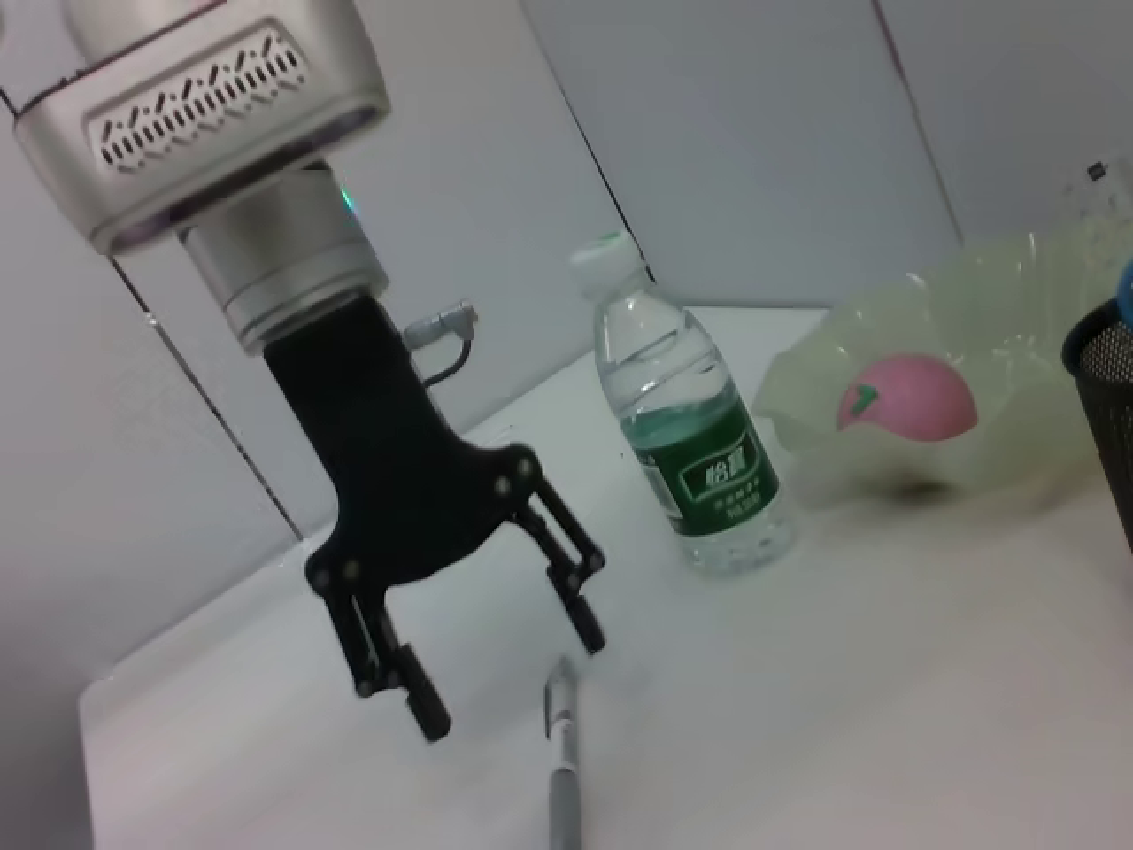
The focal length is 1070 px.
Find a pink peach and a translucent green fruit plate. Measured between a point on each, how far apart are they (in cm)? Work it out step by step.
Pink peach: pixel (909, 397), depth ≈ 50.9 cm
Translucent green fruit plate: pixel (1009, 317), depth ≈ 60.4 cm
Gap in the image plane ≈ 9.7 cm
Depth gap = 60.4 - 50.9 = 9.5 cm
Straight-line distance = √(gap in the image plane² + depth gap²) = √(9.7² + 9.5²) = 13.6 cm
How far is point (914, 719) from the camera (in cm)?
39.9
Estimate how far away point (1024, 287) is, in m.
0.598
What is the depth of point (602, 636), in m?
0.517
